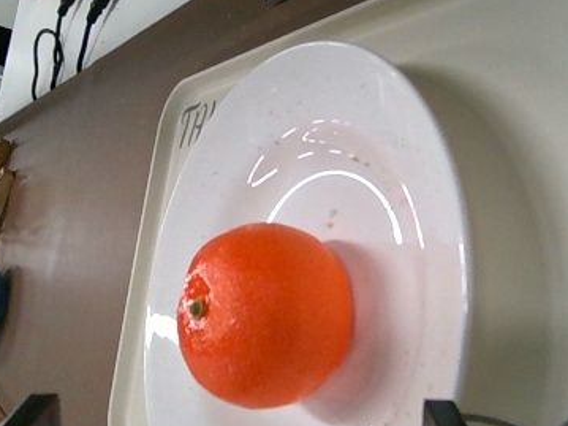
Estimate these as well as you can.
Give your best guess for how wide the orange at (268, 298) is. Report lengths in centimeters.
Somewhere near 7.0 cm.
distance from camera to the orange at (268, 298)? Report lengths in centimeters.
The orange at (268, 298) sits about 22.4 cm away.
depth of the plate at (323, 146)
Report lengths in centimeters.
It's about 29.4 cm away.
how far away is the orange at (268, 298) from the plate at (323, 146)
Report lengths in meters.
~0.095 m
